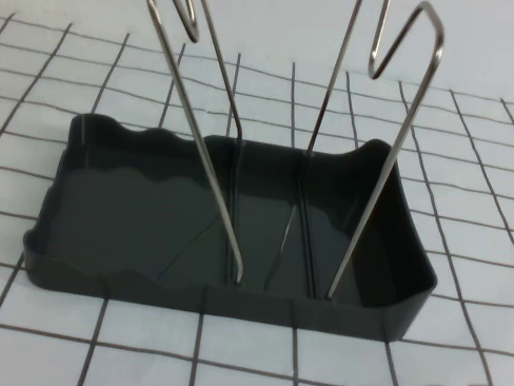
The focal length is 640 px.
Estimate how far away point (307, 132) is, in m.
0.500
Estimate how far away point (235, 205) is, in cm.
41.7
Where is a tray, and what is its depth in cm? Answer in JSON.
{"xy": [186, 290], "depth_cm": 32.3}
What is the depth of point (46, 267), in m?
0.320
